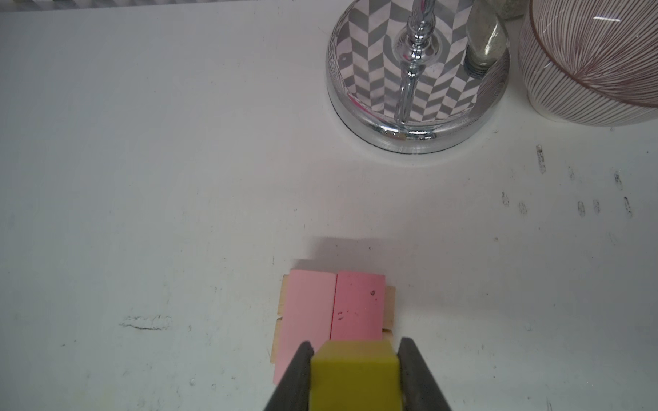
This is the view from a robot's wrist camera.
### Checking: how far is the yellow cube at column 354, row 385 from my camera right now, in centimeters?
7.6

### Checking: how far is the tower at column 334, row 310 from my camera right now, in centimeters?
13.8

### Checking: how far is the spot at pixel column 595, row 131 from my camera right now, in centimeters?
17.1

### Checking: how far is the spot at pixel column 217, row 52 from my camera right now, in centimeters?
25.4

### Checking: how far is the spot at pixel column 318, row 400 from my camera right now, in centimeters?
7.6

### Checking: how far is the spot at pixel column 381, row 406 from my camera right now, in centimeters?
7.3

